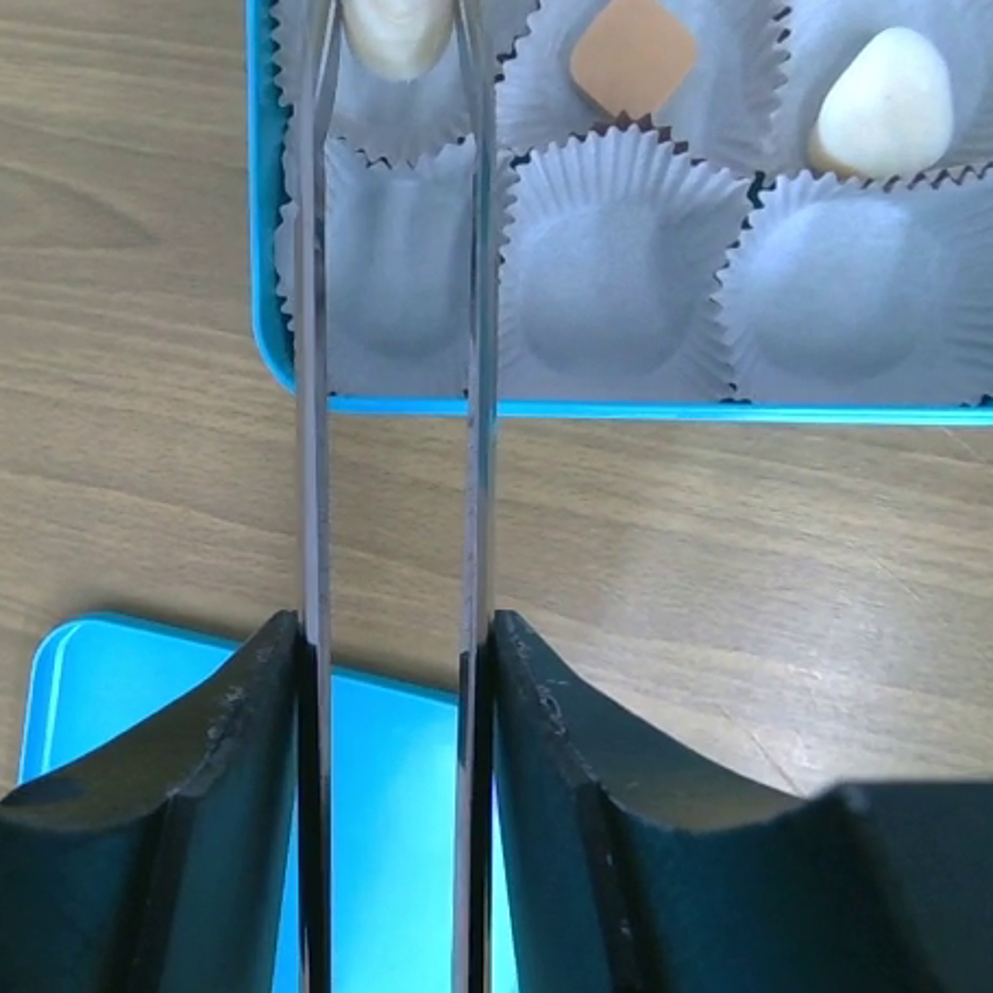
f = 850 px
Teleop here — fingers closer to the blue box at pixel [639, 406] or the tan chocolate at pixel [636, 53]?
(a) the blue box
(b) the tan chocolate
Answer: a
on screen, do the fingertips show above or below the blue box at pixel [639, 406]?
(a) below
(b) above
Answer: a
